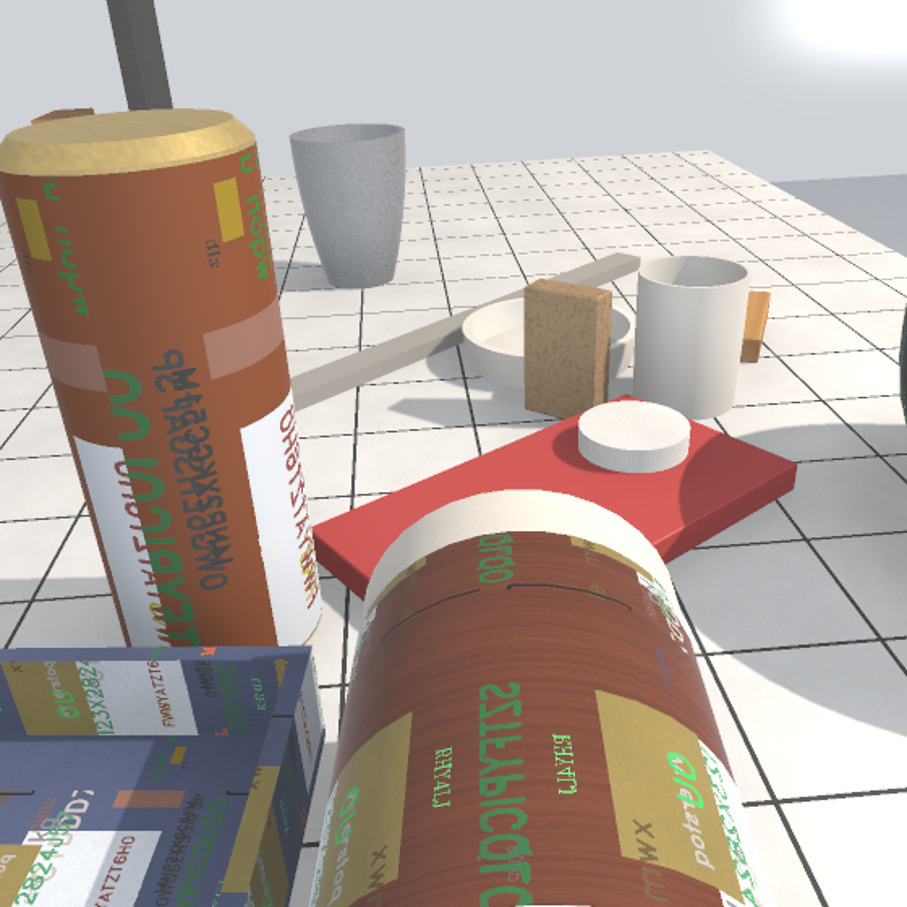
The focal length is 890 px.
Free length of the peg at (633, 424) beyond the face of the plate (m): 0.009
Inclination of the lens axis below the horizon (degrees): 29
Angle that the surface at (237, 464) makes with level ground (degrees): 90
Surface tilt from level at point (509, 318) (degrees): 80
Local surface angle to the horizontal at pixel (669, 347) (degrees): 89
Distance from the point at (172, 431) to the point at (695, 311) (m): 0.208
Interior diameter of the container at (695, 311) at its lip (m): 0.039
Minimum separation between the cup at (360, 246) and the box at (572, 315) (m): 0.168
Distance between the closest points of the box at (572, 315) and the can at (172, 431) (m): 0.135
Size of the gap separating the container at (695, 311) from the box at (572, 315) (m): 0.015
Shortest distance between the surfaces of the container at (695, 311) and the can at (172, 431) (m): 0.162
